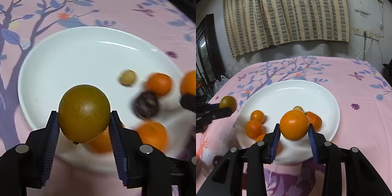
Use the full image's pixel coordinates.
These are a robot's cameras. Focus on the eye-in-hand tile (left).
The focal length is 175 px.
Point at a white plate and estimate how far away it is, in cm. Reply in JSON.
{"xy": [74, 54], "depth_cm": 29.1}
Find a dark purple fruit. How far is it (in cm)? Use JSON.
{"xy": [145, 105], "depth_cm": 22.2}
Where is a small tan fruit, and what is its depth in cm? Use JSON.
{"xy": [127, 77], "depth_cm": 25.7}
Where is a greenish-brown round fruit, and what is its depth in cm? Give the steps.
Pixel: (84, 113)
Endpoints: (84, 84), (84, 143)
Size in pixels = 143 - 84 = 59 px
Physical size ≈ 4.0 cm
Depth = focal length · physical size / size in pixels = 175 · 4.0 / 59 = 11.9 cm
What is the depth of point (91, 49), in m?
0.306
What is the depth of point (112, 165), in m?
0.162
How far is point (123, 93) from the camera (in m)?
0.258
